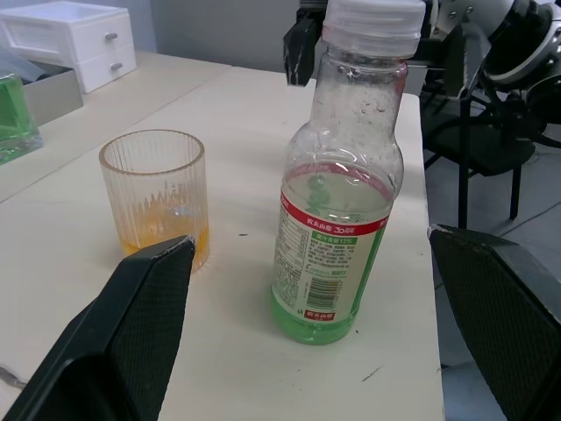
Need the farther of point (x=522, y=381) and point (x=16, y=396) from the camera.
Point (x=16, y=396).
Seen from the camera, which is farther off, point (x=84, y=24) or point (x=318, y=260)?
Point (x=84, y=24).
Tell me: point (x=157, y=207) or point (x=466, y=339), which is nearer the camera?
Point (x=466, y=339).
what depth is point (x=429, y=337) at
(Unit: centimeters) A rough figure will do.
About 24 cm.
